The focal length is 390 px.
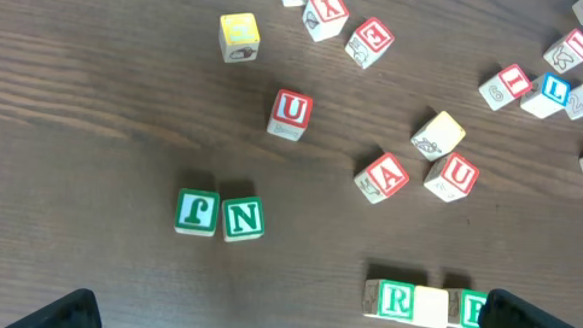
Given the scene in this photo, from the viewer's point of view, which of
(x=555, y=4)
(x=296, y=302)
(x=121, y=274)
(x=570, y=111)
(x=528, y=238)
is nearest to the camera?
(x=121, y=274)

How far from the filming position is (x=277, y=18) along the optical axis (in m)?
0.392

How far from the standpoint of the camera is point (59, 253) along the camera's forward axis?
0.948 ft

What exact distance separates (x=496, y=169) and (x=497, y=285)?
0.114m

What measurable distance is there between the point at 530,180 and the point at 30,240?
1.496ft

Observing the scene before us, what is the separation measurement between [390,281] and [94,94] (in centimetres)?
29.0

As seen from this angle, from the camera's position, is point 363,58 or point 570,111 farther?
point 570,111

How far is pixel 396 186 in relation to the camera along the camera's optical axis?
333 millimetres

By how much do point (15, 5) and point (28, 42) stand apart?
3.9 cm

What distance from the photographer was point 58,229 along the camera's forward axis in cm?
29.4

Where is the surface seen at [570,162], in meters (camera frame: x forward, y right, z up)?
(0.420, 0.298, 0.002)

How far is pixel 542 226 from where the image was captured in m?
0.389

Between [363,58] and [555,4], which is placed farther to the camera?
[555,4]

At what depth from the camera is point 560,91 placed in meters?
0.405

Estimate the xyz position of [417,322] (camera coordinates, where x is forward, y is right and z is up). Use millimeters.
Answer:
(303, 98, -124)

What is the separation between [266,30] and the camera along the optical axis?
0.385m

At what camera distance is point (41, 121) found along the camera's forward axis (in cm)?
31.5

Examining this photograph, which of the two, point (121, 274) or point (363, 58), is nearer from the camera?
point (121, 274)

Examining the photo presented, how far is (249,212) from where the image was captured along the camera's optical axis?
0.980 ft

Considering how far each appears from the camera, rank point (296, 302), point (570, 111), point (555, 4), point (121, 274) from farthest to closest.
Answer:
point (555, 4) → point (570, 111) → point (296, 302) → point (121, 274)

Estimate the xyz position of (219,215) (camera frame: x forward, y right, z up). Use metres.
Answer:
(0.322, -0.060, -0.042)

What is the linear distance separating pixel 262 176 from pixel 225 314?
0.116m

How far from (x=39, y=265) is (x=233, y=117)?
0.191m
